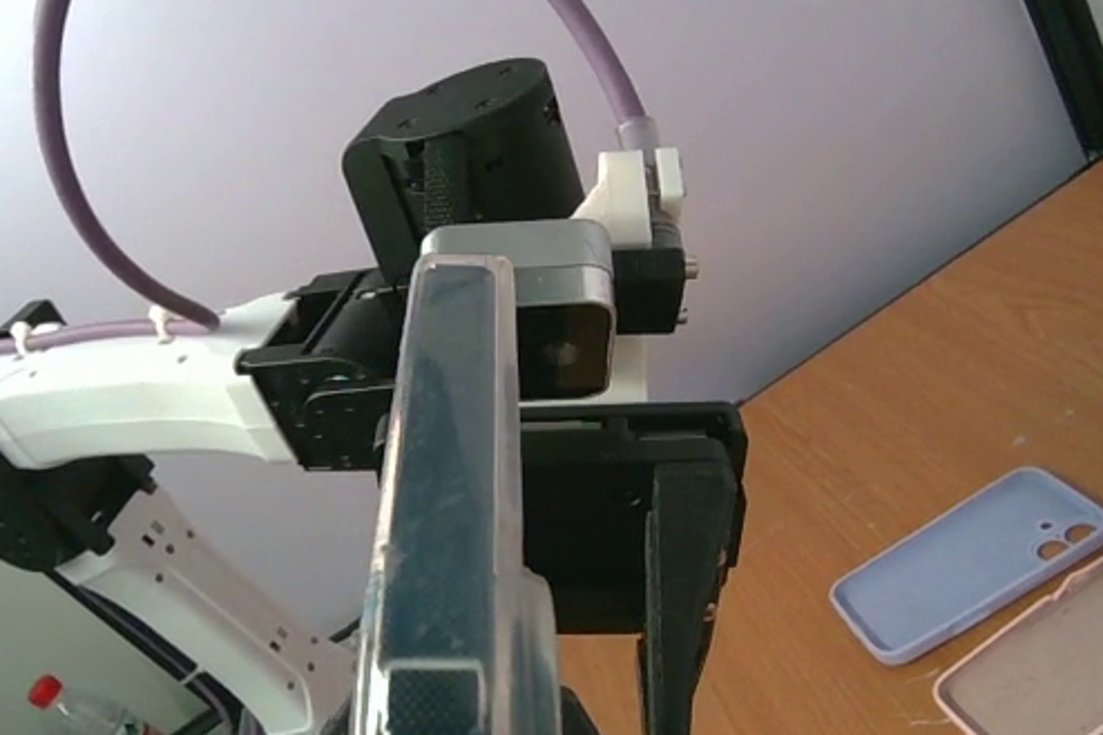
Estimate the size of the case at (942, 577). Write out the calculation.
True span ≈ 15.3 cm
Opposite edges: (855, 631), (1080, 494)
Apparent span = √((1080 - 855)² + (631 - 494)²) = 263 px
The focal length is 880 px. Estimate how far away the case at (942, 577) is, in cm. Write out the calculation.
Distance = focal length × true span / apparent span = 880 × 15.3 / 263 = 51.2 cm
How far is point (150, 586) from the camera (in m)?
0.512
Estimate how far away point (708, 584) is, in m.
0.204
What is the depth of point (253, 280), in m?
0.778
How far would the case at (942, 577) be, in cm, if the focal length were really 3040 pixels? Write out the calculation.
Distance = focal length × true span / apparent span = 3040 × 15.3 / 263 = 176.9 cm
